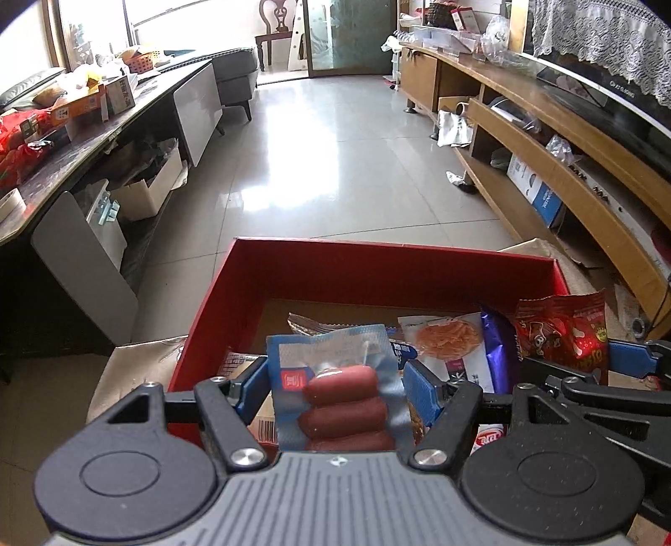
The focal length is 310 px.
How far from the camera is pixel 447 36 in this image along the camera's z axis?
28.15 inches

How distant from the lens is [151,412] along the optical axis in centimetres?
7.2

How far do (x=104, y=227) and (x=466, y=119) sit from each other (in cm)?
98.3

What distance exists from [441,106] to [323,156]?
446 mm

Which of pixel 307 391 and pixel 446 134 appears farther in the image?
pixel 446 134

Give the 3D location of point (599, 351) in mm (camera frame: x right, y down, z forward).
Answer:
(143, 32, 125)

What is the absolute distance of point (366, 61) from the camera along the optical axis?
1.93 metres

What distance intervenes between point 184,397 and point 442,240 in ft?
2.35

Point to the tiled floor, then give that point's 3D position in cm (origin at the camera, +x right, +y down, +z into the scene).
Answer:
[335,139], at (-1.4, -60.4, 112.0)

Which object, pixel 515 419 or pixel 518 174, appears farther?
pixel 518 174

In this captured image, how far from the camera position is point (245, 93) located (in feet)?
3.94

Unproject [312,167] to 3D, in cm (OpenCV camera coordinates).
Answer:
(-9.0, -41.5, 97.2)

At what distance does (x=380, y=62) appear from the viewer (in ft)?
6.37

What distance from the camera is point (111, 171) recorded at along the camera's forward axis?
0.54 metres

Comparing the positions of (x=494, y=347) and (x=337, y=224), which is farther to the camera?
(x=337, y=224)

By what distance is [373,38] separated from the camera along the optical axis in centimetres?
179.8

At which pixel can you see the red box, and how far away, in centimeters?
(377,269), 24.3 centimeters

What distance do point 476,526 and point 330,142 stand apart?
4.040 feet

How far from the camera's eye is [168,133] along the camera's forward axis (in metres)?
0.70
